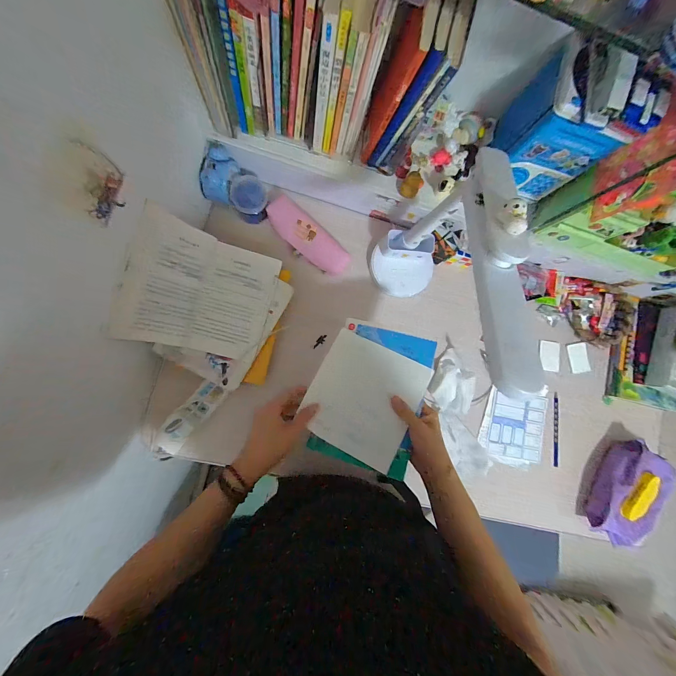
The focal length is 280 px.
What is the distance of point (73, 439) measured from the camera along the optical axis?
0.379 metres

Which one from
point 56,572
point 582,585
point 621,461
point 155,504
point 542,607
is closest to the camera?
point 56,572

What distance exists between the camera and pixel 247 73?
1.283 feet

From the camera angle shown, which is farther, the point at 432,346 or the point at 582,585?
the point at 582,585

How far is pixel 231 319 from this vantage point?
527 mm

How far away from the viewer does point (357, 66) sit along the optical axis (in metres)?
0.361

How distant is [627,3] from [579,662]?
1.914 meters

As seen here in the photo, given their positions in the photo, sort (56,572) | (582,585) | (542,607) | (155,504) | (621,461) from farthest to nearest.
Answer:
(582,585) > (542,607) > (621,461) > (155,504) > (56,572)

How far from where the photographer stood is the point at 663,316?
680 millimetres

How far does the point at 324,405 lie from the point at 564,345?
0.635m

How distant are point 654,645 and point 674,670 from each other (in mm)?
77

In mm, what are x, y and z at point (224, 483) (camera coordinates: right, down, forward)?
(-141, 181, 351)

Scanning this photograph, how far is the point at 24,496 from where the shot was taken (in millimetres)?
326

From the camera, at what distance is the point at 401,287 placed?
25.11 inches

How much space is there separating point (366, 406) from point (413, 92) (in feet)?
1.484

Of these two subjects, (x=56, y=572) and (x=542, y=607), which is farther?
(x=542, y=607)

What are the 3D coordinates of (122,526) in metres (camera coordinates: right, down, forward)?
(-0.394, 0.346, 0.520)

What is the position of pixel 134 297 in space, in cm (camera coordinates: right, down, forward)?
(-30.0, -6.0, 41.8)

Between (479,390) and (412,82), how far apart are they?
57.3cm

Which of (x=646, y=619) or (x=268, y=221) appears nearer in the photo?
(x=268, y=221)

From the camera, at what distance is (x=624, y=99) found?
346mm

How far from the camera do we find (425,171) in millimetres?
541

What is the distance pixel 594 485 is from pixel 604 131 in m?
0.738
